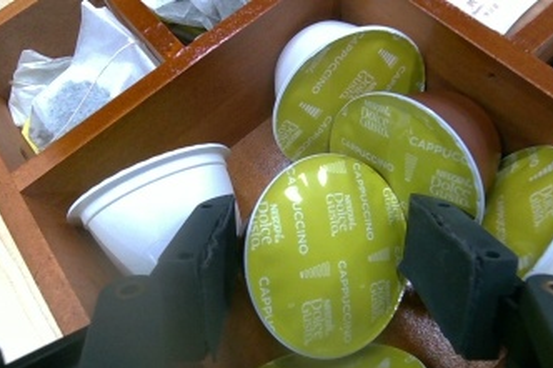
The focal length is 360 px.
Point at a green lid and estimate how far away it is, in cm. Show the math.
Pixel: (370, 62)
Edges: (274, 132), (412, 42)
Apparent span = sqrt((412 - 274)^2 + (132 - 42)^2) = 165 px
True span: about 5.0 cm
Distance from the camera = focal length * true span / apparent span = 360 * 5.0 / 165 = 10.9 cm
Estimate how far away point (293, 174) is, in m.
0.087
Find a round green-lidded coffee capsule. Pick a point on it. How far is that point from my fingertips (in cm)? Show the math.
Where the fingertips would meet: pixel (319, 220), depth: about 11.2 cm
Round green-lidded coffee capsule: pixel (323, 240), depth: about 8.7 cm
Forward = object depth - fingertip depth = 8.7 - 11.2 = -2.5 cm
Right of the fingertips: about -0.1 cm
Down from the fingertips: about 0.3 cm
Total distance = sqrt(forward^2 + right^2 + down^2) = sqrt((-2.5)^2 + (-0.1)^2 + 0.3^2) = 2.5 cm
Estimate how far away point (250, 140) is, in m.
0.150
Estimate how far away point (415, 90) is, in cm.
12.1
